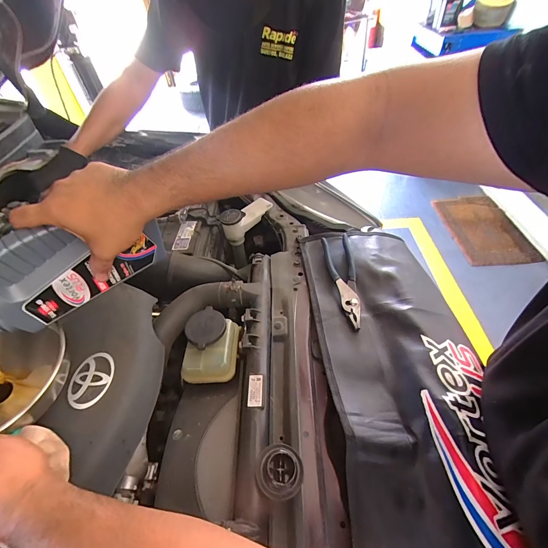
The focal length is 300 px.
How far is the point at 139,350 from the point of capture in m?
0.45

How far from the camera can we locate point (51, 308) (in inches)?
13.77

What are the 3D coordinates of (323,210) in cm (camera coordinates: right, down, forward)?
(11.7, -15.2, 71.5)

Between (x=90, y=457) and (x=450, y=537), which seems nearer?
(x=450, y=537)

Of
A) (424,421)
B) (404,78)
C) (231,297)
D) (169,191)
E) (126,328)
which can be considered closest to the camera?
(404,78)

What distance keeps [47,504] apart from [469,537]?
0.41m

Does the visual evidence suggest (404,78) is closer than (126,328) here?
Yes

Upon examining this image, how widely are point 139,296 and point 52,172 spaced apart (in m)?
0.44

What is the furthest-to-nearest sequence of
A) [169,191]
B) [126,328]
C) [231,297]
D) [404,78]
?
[231,297] > [126,328] > [169,191] > [404,78]

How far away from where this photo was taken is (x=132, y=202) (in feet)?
0.95

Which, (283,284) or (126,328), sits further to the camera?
(283,284)

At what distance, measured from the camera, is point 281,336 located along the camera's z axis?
19.55 inches

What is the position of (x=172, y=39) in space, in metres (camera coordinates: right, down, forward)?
(-0.277, -0.637, 0.816)

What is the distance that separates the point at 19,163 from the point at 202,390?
69.2cm

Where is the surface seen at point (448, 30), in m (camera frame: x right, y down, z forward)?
(1.189, -1.660, 2.048)

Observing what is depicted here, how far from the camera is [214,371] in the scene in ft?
1.52

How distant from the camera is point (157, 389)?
0.43 meters

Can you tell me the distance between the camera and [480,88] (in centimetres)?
21.4

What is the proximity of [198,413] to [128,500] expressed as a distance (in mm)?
136

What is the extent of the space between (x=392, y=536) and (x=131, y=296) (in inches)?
18.77

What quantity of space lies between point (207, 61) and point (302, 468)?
3.083 ft

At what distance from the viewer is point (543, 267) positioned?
1.76 metres

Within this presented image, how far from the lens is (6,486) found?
0.867ft
